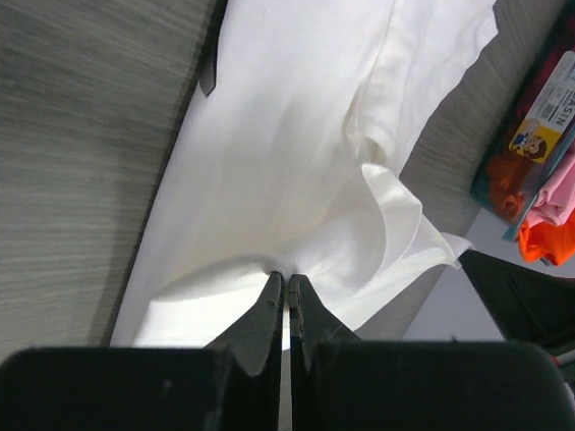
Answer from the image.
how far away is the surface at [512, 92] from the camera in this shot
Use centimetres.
The depth is 48.9 cm.

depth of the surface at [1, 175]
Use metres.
It's about 0.143 m away.

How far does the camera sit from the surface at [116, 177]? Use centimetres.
Approximately 17.5 cm.

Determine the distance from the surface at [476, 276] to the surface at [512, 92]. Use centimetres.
Estimated: 30.7 cm.

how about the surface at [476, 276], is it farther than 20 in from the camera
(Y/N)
N

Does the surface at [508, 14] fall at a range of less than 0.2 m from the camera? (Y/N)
N

